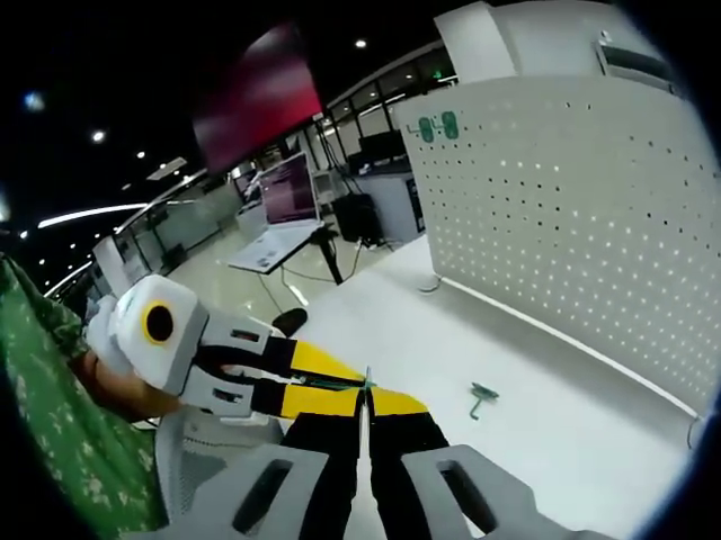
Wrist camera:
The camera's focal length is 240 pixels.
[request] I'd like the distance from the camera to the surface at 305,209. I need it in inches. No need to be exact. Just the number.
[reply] 29
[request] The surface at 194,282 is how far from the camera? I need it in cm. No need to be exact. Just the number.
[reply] 384
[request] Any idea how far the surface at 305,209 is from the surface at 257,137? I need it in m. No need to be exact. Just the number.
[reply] 0.29
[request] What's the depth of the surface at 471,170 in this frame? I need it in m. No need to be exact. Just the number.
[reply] 0.30
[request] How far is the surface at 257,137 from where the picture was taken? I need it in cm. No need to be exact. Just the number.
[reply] 57
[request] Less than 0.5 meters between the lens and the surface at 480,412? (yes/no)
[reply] Yes.
